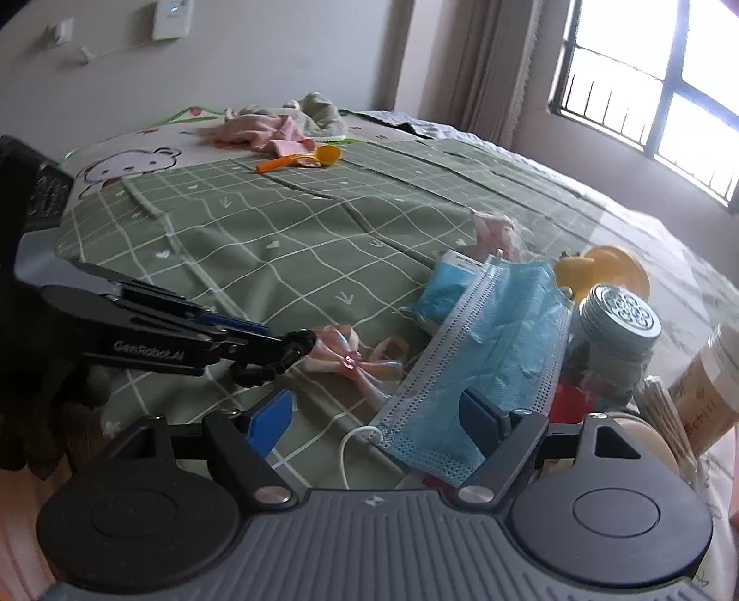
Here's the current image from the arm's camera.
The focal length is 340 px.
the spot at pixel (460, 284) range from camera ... 24 cm.
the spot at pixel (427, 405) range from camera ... 19 cm.
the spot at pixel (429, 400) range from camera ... 19 cm.
